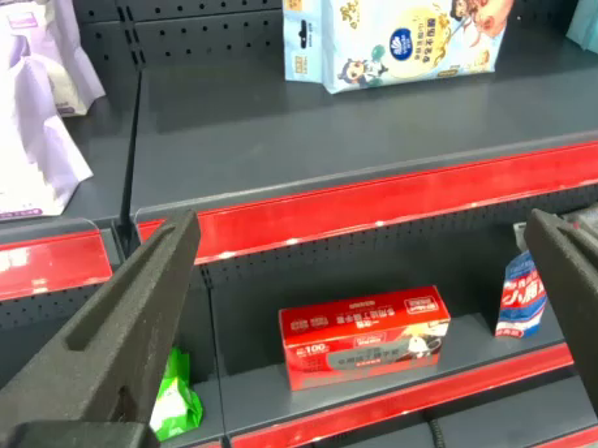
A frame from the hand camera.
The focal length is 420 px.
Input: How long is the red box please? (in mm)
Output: Around 237mm long.
